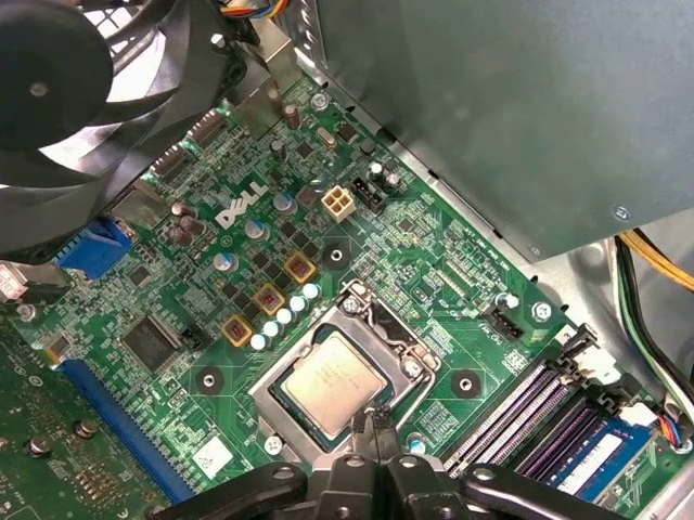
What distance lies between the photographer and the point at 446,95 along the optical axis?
14.0cm

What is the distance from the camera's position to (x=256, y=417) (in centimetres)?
18.0

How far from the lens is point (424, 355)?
0.178 meters

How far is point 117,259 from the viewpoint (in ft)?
0.626

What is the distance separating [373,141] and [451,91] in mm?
58

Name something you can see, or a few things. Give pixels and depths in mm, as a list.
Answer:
- grey power supply box (500, 109): 124 mm
- green motherboard (413, 237): 187 mm
- cpu (333, 381): 174 mm
- black fan (76, 98): 104 mm

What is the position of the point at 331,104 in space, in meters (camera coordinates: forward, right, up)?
(0.197, -0.007, 0.074)

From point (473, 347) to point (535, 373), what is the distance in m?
0.026

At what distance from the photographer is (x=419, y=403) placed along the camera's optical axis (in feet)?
0.576

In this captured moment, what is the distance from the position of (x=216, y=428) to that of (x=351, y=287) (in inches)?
3.25

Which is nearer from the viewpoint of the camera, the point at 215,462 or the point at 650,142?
the point at 650,142

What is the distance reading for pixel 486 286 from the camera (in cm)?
18.2

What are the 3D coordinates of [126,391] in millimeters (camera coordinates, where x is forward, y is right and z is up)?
(184, -96, -54)

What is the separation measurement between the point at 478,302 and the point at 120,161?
5.72 inches

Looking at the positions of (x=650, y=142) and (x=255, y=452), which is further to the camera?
(x=255, y=452)

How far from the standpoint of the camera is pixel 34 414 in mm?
145

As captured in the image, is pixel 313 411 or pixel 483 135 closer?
pixel 483 135

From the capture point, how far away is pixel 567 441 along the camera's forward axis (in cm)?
16.4
